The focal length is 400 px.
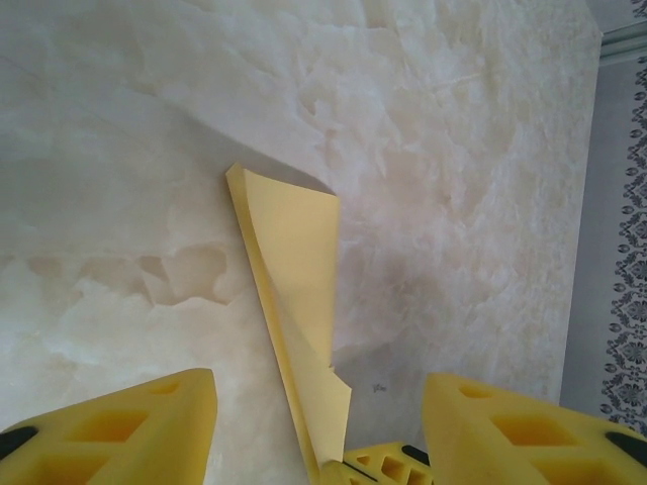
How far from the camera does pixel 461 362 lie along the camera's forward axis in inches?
13.79

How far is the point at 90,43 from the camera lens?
142 millimetres

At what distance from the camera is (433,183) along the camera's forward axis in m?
0.30

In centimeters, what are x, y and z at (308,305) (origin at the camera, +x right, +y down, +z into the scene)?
(-0.4, 3.1, 21.0)

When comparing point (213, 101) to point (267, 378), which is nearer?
point (213, 101)

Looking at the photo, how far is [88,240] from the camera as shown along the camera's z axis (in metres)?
0.14

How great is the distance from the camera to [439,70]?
0.976ft

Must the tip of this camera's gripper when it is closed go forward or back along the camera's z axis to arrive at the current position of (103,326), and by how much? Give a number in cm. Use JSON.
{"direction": "forward", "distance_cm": 5.7}

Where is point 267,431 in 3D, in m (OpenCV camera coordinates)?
(-0.026, 0.098, 0.208)

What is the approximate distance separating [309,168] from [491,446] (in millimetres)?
175

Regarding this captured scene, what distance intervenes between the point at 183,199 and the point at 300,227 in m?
0.06

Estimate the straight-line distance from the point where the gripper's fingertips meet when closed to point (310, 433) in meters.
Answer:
0.14

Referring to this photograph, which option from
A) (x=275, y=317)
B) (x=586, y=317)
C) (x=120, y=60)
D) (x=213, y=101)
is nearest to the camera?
(x=120, y=60)

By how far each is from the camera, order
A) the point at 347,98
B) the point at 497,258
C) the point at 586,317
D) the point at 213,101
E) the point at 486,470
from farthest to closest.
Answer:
the point at 586,317 > the point at 497,258 > the point at 347,98 > the point at 213,101 > the point at 486,470

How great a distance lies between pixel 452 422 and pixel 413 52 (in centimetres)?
26.4

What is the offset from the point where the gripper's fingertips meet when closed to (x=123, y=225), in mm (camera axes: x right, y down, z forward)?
(-76, -42, 60)

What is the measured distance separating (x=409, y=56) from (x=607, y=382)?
1.878ft

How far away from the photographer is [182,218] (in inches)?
6.68

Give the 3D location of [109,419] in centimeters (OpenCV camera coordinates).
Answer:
(-3.8, 3.2, 7.2)

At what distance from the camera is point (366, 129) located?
0.25 meters

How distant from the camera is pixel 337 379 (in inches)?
8.95

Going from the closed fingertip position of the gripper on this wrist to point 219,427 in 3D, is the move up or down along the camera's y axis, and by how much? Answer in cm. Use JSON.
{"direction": "down", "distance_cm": 5.3}

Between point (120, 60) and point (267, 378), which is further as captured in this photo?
point (267, 378)

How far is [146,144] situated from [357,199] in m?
0.13

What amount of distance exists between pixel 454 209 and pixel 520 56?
7.86 inches

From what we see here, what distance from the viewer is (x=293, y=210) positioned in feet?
0.66

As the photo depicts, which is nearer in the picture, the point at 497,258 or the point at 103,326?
the point at 103,326
